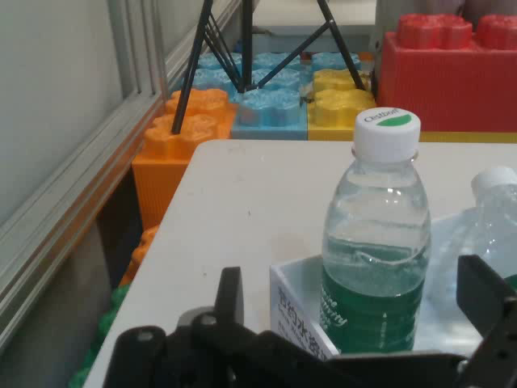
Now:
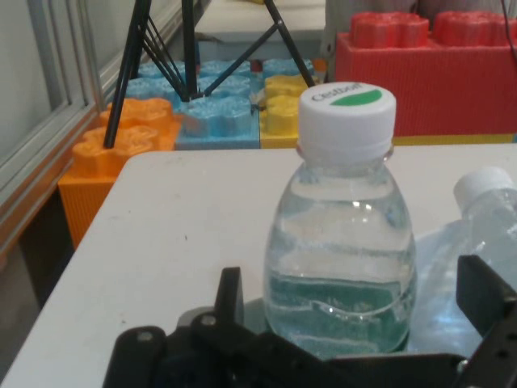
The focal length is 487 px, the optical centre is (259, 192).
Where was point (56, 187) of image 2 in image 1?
[130, 166]
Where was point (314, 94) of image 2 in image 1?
[366, 116]
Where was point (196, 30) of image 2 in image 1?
[252, 25]
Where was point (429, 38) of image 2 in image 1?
[472, 40]
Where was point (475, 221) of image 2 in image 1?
[486, 208]
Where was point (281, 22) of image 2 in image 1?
[332, 21]
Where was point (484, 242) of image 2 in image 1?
[491, 225]
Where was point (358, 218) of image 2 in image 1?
[391, 200]
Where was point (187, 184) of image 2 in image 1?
[248, 169]
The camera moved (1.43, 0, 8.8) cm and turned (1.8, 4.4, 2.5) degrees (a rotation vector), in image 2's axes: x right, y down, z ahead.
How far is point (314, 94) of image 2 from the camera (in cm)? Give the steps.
In image 1: (366, 116)
Lens distortion: small
Corrected for the turn = (366, 116) rotated by (-1.8, -4.4, -2.5) degrees = (324, 129)
Disparity in y = 129 − 94 = 35 px
Pixels from centre = 129 − 192 = -63 px
Depth = (focal length × move down − pixels from centre × move ahead) ÷ disparity = (487 × 0 − (-63) × 8.8) ÷ 35 = (0 − (-554.4)) ÷ 35 = 554.4 ÷ 35 = 15.8 cm
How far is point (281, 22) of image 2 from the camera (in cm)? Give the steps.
In image 1: (332, 21)
Lens distortion: small
Corrected for the turn = (332, 21) rotated by (-1.8, -4.4, -2.5) degrees = (287, 37)
Disparity in y = 37 − 22 = 15 px
Pixels from centre = 37 − 192 = -155 px
Depth = (focal length × move down − pixels from centre × move ahead) ÷ disparity = (487 × 0 − (-155) × 8.8) ÷ 15 = (0 − (-1364)) ÷ 15 = 1364 ÷ 15 = 90.9 cm
